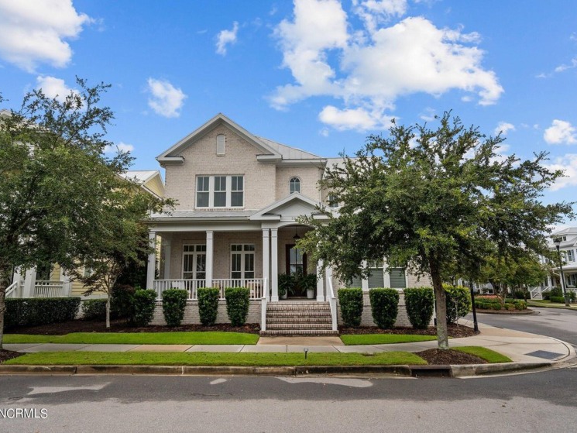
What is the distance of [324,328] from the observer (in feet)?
44.5

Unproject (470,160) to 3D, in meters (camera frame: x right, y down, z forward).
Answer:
(4.32, -1.32, 8.86)

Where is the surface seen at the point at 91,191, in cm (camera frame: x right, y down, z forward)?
(-500, -63, 924)

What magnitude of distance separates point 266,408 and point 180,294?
1022cm

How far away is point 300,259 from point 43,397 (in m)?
13.2

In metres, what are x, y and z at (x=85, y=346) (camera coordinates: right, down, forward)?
(-6.01, 3.85, 10.83)

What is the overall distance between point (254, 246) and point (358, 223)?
10.0 meters

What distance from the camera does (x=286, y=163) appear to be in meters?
19.6

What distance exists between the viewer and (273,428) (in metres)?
4.80

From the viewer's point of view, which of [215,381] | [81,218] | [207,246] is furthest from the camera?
[207,246]

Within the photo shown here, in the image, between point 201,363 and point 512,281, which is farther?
point 512,281

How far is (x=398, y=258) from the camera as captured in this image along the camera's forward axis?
8.26 metres

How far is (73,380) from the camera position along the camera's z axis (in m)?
7.38

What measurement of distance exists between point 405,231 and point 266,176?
35.3 ft

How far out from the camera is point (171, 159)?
61.6ft

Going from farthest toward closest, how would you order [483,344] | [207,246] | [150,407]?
[207,246]
[483,344]
[150,407]

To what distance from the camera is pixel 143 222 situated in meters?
15.7

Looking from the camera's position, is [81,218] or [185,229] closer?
[81,218]

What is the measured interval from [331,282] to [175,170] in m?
9.81

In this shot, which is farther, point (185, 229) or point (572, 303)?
point (572, 303)

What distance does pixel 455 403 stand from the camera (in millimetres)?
5968

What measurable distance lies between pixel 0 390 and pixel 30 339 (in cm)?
626

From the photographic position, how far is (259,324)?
14746 mm
